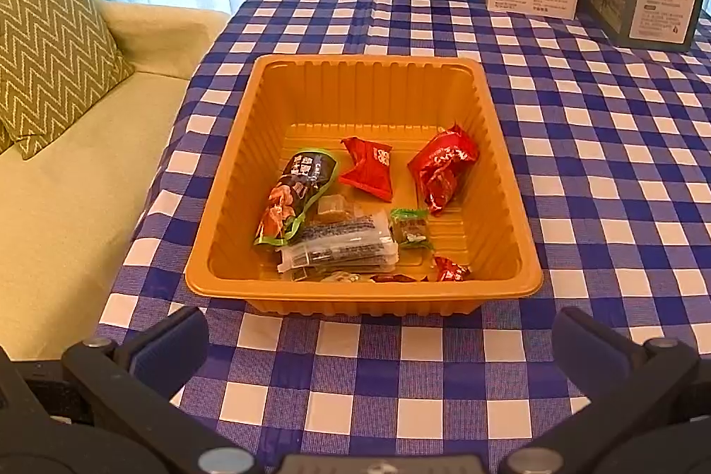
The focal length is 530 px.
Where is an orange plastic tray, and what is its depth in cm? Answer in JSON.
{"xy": [367, 75], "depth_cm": 50.1}
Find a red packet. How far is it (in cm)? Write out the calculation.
Position in the image: (367, 167)
Edge pixels: (365, 192), (368, 141)
Size in the image = √((368 - 365)² + (192 - 141)²) = 51 px
Physical size ≈ 4.5 cm
Depth = focal length × physical size / size in the image = 530 × 4.5 / 51 = 46.8 cm
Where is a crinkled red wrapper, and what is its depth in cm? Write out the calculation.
Position in the image: (444, 167)
Edge pixels: (418, 193), (472, 139)
Size in the image = √((472 - 418)² + (193 - 139)²) = 76 px
Physical size ≈ 6.5 cm
Depth = focal length × physical size / size in the image = 530 × 6.5 / 76 = 45.3 cm
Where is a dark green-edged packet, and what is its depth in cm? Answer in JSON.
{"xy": [293, 196], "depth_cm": 40.3}
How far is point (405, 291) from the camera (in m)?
0.306
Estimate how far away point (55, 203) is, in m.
0.912
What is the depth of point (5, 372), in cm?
7.0
